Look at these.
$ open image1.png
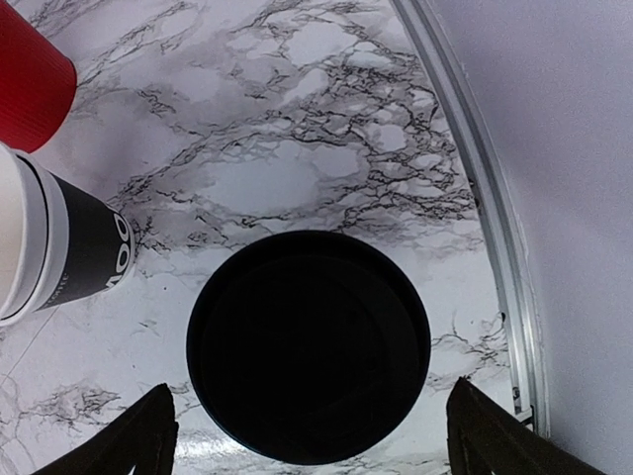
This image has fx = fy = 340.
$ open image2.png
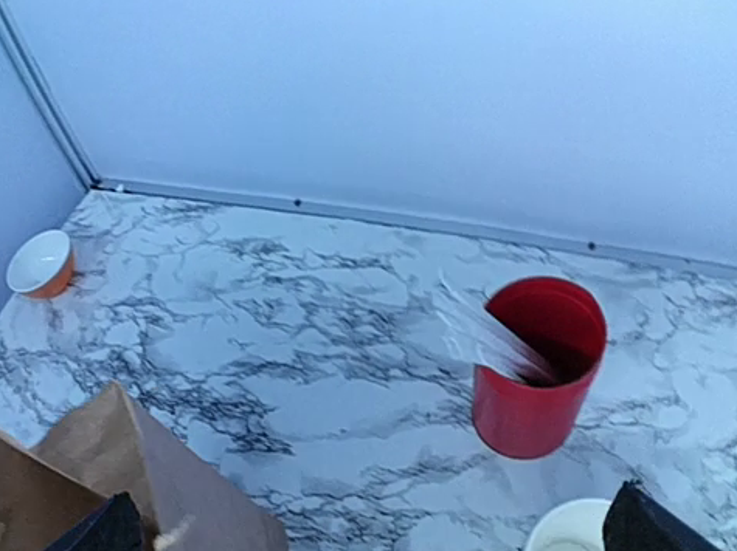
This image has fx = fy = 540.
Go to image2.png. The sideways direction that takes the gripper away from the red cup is left.
